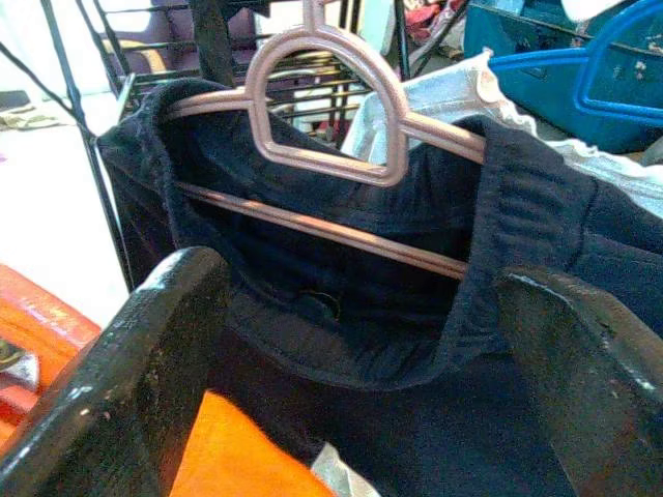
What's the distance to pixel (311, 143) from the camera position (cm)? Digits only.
22.1

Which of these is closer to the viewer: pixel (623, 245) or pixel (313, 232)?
pixel (623, 245)

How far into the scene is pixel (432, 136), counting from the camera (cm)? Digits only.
17.4

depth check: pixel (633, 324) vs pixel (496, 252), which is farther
pixel (496, 252)

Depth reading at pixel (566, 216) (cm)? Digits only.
15.9

